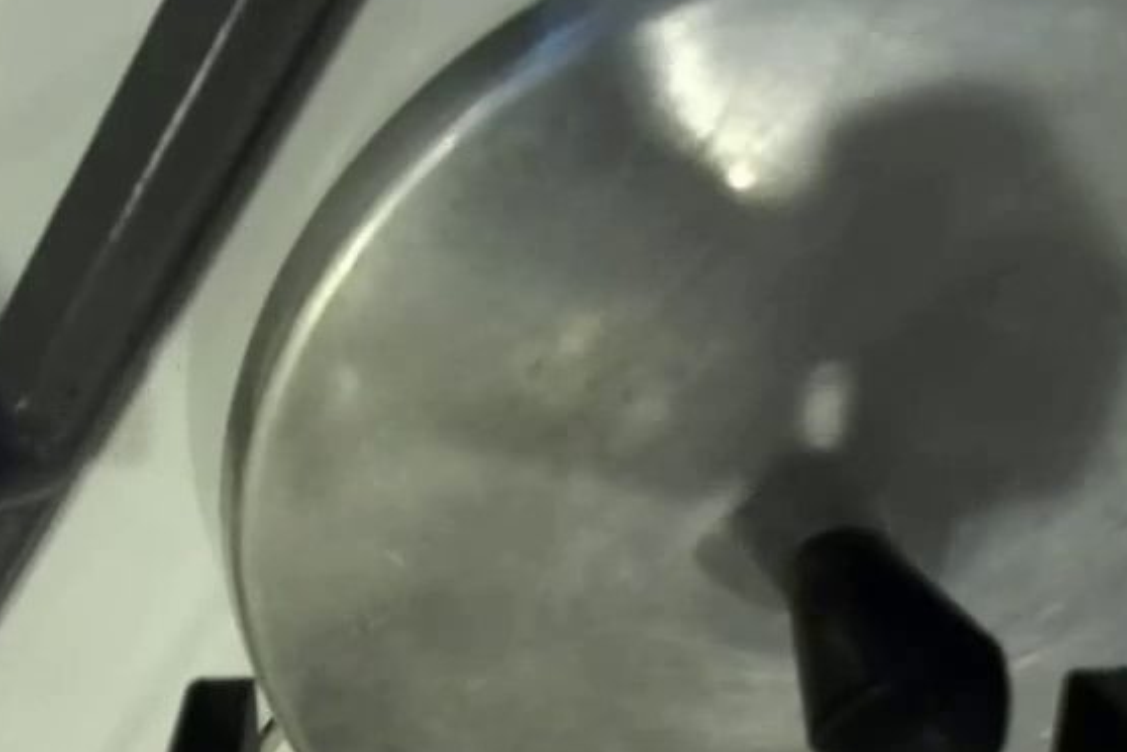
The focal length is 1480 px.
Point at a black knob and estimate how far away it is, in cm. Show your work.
Pixel: (899, 666)
Edges: (798, 679), (1000, 648)
Apparent span = sqrt((1000 - 798)^2 + (679 - 648)^2) = 204 px
Actual span: about 2.2 cm
Distance from the camera = focal length * actual span / apparent span = 1480 * 2.2 / 204 = 16.0 cm
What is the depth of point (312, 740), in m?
0.205
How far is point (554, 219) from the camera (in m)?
0.164
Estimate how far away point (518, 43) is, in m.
0.159
